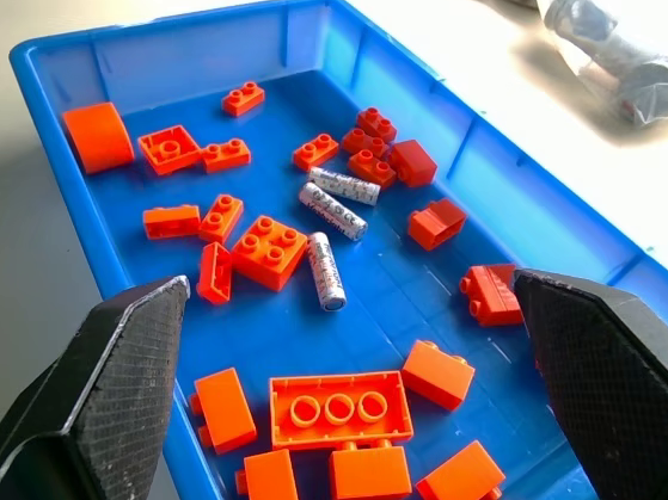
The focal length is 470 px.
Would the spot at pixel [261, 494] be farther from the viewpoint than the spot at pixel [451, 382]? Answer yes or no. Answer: no
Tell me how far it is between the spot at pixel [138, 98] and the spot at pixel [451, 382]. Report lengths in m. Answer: 0.271 metres
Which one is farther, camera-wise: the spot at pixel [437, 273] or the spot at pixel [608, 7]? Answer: the spot at pixel [608, 7]
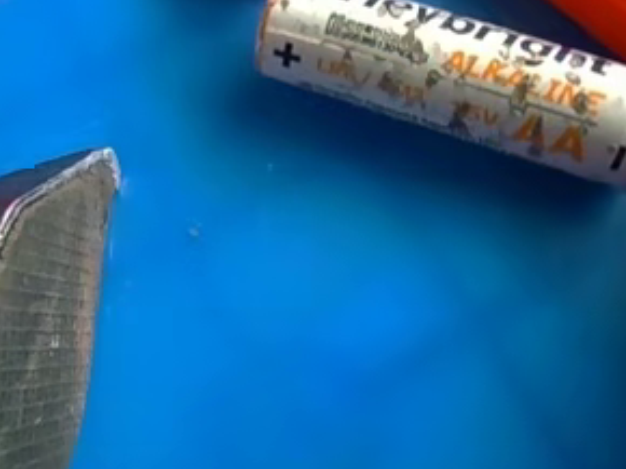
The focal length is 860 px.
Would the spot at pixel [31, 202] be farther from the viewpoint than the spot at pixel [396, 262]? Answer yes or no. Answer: no
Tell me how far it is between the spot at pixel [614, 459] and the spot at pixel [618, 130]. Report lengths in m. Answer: 0.033 metres
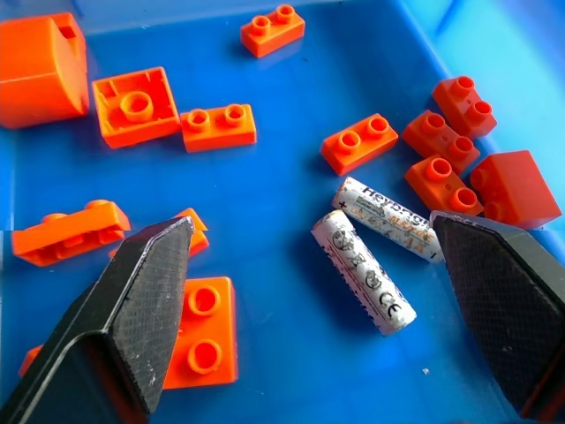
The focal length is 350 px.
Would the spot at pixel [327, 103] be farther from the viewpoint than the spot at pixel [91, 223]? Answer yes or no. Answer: yes
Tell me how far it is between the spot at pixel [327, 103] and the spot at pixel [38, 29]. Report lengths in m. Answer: 0.121 metres
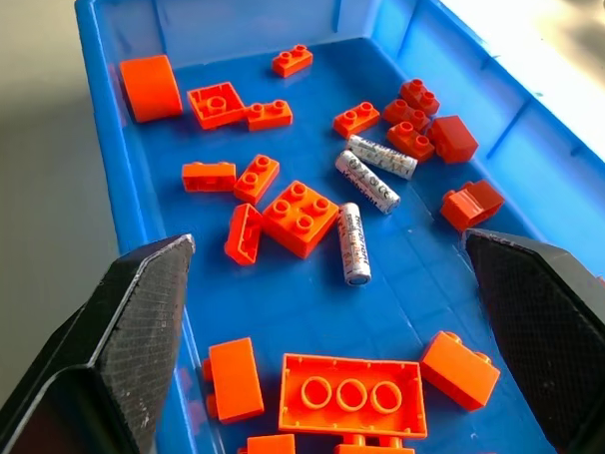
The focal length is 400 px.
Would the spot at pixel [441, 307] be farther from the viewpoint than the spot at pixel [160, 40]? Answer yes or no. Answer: no
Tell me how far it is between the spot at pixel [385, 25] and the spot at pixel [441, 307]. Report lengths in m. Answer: 0.230 metres
